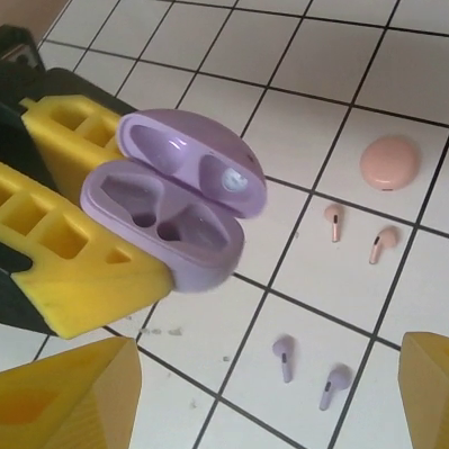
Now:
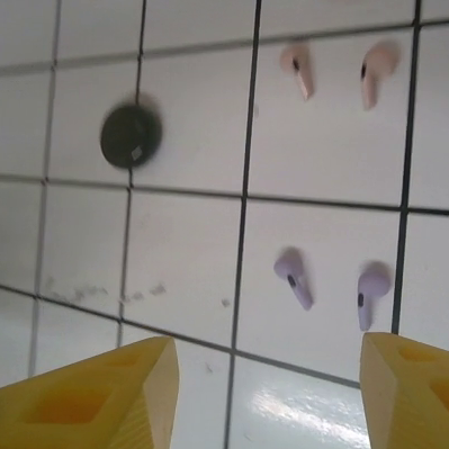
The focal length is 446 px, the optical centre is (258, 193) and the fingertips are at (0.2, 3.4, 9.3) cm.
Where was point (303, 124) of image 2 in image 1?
[326, 256]
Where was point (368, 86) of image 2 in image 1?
[376, 249]
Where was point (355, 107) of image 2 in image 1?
[363, 259]
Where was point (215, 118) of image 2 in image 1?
[265, 228]
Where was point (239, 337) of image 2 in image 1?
[227, 387]
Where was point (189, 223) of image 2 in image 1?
[219, 292]
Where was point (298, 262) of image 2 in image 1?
[291, 347]
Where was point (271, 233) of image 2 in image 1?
[278, 321]
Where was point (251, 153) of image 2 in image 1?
[283, 261]
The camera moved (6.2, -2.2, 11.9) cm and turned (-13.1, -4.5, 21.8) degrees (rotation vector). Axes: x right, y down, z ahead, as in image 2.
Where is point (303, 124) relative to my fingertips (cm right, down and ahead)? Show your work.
In image 1: (326, 256)
Lens distortion: small
Corrected for the turn = (326, 256) rotated by (13.1, 4.5, -21.8) degrees = (361, 119)
Parallax in x = 361 - 303 = 58 px
Pixels from centre = 361 - 258 = 103 px
Depth = (focal length * move right - pixels from centre * move ahead) / parallax = (446 * 6.2 - 103 * 11.9) / 58 = (2765.2 - 1225.7) / 58 = 1539.5 / 58 = 26.5 cm
Right of the camera = (x - centre x) * depth / focal length = (303 - 258) * 26.5 / 446 = 2.7 cm
Down from the camera = (y - centre y) * depth / focal length = (124 - 193) * 26.5 / 446 = -4.1 cm
Offset = (right, down, depth) - fingertips = (2.7, -4.1, 26.5) - (0.2, 3.4, 9.3) = (2.5, -7.5, 17.2) cm
Between the fingers? no
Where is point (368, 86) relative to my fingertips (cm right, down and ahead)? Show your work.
In image 1: (376, 249)
Lens distortion: small
Corrected for the turn = (376, 249) rotated by (13.1, 4.5, -21.8) degrees = (408, 93)
Parallax in x = 408 - 368 = 40 px
Pixels from centre = 408 - 258 = 150 px
Depth = (focal length * move right - pixels from centre * move ahead) / parallax = (446 * 6.2 - 150 * 11.9) / 40 = (2765.2 - 1785) / 40 = 980.2 / 40 = 24.5 cm
Right of the camera = (x - centre x) * depth / focal length = (368 - 258) * 24.5 / 446 = 6.0 cm
Down from the camera = (y - centre y) * depth / focal length = (86 - 193) * 24.5 / 446 = -5.9 cm
Offset = (right, down, depth) - fingertips = (6.0, -5.9, 24.5) - (0.2, 3.4, 9.3) = (5.8, -9.3, 15.2) cm
Between the fingers? no
